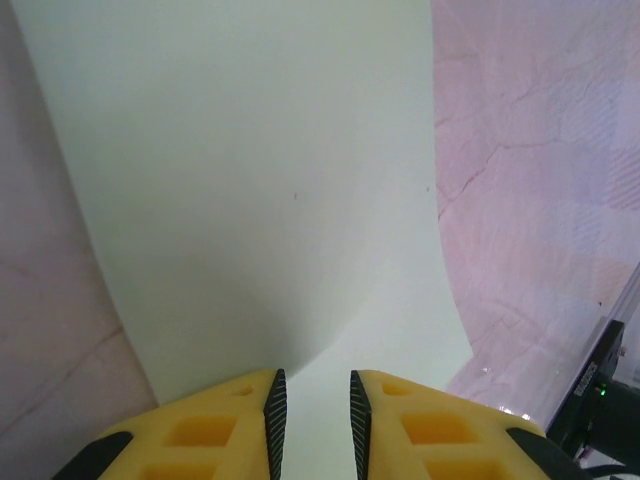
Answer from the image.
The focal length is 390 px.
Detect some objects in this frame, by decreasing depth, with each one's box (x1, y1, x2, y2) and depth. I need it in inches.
black electronic device: [547, 265, 640, 474], 13.1 in
white paper sheet: [14, 0, 470, 479], 3.0 in

